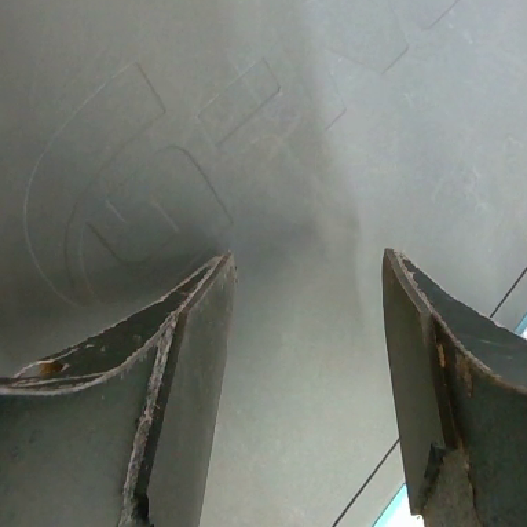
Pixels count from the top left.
approach-axis distance from the jaw tips to the bare lid at column 277, row 73	46 mm
the bare lid at column 277, row 73 offset from gripper (L/R)	8 mm left
